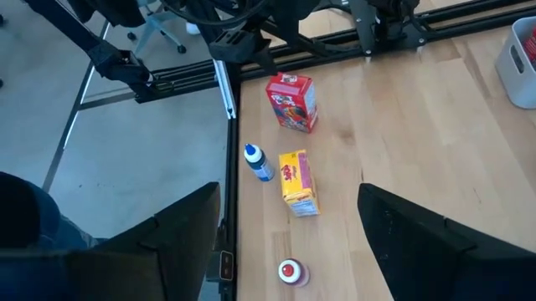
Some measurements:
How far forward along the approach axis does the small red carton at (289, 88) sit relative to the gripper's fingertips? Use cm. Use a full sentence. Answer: The approach-axis offset between the TCP and the small red carton is 37.5 cm.
